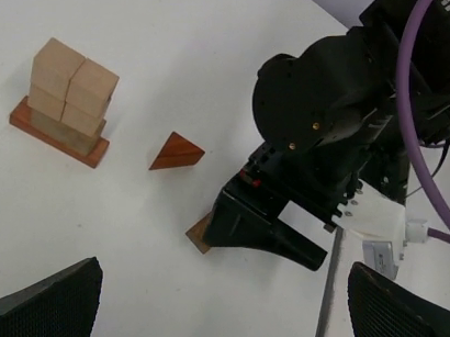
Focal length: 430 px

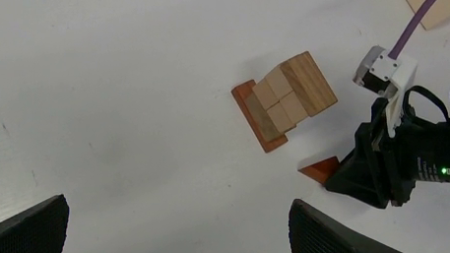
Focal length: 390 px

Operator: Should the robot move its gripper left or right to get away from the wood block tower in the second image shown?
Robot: Left
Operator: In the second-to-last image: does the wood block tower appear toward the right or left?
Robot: Left
